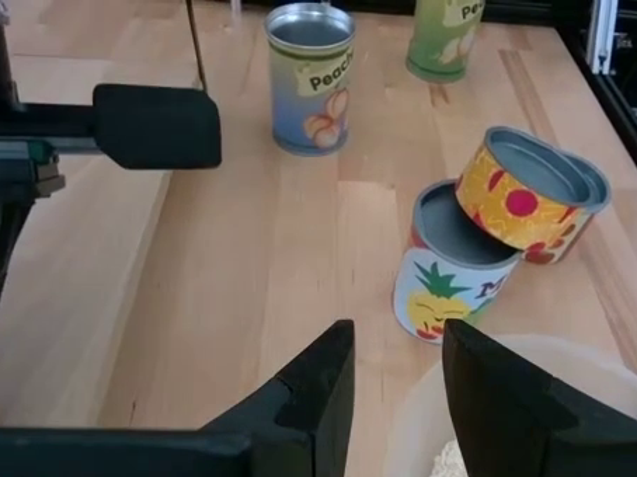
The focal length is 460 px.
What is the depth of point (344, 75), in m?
0.346
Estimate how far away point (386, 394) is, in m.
0.268
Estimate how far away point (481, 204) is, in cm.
22.8
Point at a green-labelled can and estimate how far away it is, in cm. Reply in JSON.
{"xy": [437, 55], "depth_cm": 45.7}
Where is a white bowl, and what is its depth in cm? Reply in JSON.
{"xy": [582, 366], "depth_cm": 24.6}
